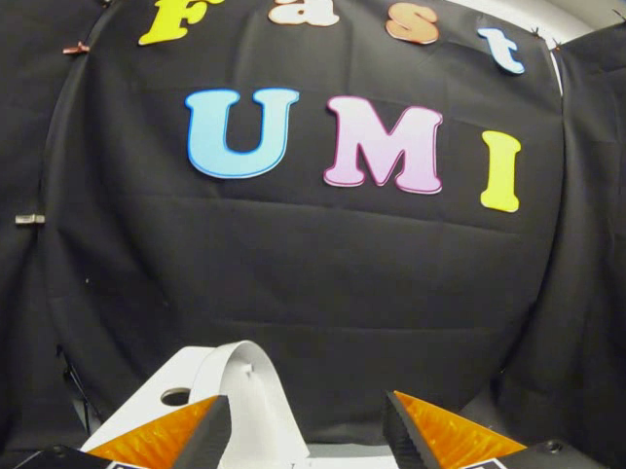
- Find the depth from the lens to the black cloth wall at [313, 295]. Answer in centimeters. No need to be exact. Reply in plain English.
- About 89 cm.
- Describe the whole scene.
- A black cloth backdrop, held by clips, carries colourful cut-out letters reading "Fast" and "UMI". In front of it, near the bottom, is a white object with a curved strip and a dark oval hole. Two orange gripper fingers reach in from the lower edge.
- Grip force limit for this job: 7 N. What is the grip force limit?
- The grip force limit is 7 N.
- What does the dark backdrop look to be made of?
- Black cloth
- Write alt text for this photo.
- Colourful letters on a black curtain, seen from above a gripper's two orange fingers.
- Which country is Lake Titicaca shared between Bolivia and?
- Peru
